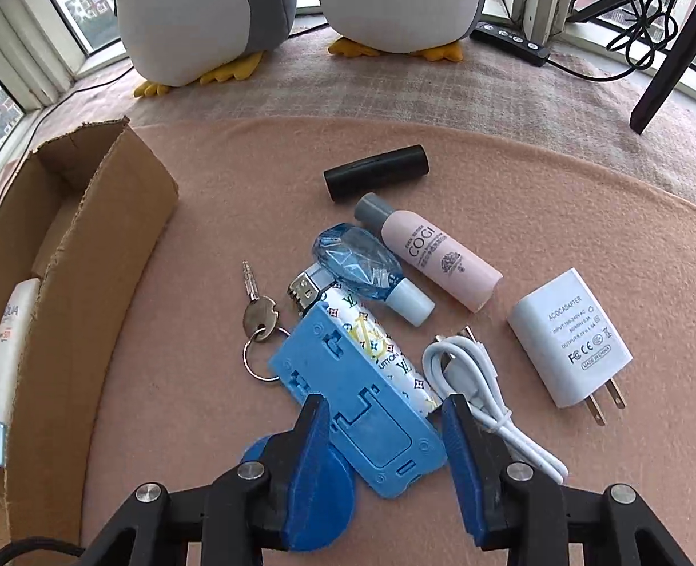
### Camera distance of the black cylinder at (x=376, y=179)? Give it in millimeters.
approximately 171 millimeters

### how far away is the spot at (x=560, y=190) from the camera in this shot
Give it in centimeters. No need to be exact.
approximately 16 centimeters

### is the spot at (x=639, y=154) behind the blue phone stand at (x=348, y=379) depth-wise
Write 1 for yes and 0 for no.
1

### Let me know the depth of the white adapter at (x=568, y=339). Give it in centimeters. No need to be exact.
approximately 11 centimeters

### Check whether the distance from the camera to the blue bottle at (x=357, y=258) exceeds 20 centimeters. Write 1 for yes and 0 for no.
0

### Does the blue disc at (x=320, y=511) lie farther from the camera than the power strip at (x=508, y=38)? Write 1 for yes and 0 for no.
0

